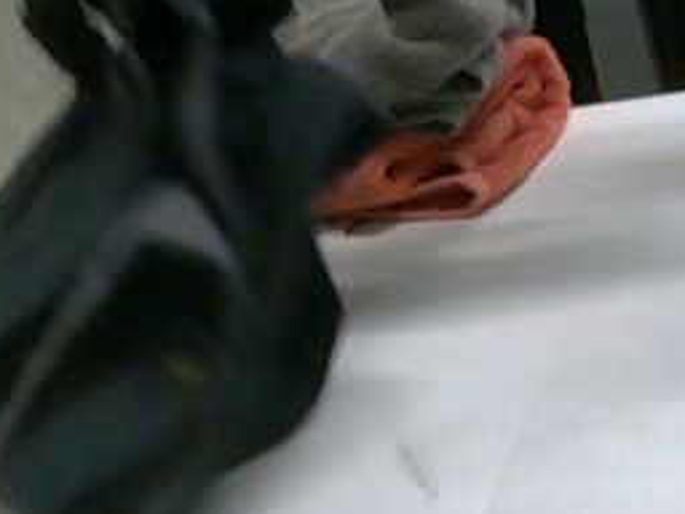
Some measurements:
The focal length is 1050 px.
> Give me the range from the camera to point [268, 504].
Roughly 41.1 cm
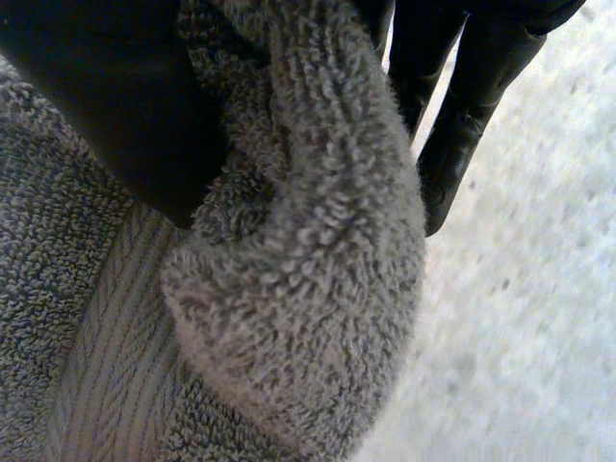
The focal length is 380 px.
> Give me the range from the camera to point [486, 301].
Roughly 45.5 cm
